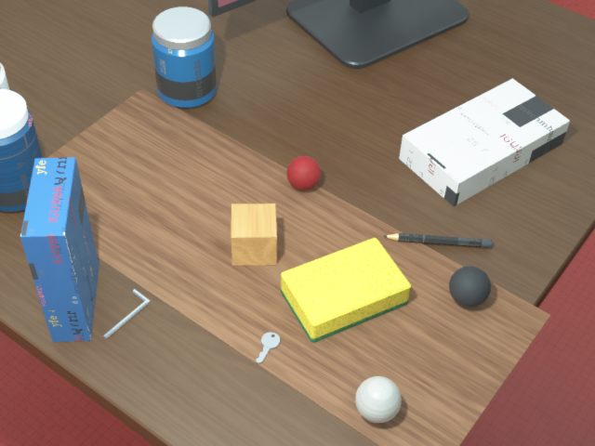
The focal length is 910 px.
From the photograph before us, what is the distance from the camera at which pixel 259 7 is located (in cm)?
129.4

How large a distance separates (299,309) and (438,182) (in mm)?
249

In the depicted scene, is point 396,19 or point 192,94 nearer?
point 192,94

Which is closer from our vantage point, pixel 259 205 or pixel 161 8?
pixel 259 205

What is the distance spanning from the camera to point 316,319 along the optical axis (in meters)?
0.895

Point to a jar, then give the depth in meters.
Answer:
[184,57], 1.079 meters

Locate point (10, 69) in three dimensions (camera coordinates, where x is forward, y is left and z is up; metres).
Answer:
(1.189, 0.375, 0.201)

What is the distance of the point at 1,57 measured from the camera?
47.43 inches

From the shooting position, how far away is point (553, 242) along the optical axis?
1015 mm

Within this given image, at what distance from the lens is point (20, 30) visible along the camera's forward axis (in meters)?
1.244

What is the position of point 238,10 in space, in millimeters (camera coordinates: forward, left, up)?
(1288, 84, 301)

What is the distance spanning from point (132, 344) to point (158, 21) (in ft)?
1.325

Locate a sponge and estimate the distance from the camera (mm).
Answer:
(344, 289), 921 mm

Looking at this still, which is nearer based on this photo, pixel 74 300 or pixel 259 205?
pixel 74 300

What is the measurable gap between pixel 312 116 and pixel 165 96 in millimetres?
187

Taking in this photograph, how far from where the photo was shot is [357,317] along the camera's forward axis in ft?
3.016

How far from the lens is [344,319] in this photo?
2.985 feet

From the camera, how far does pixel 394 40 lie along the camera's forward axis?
48.64 inches

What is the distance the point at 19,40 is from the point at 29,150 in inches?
12.65
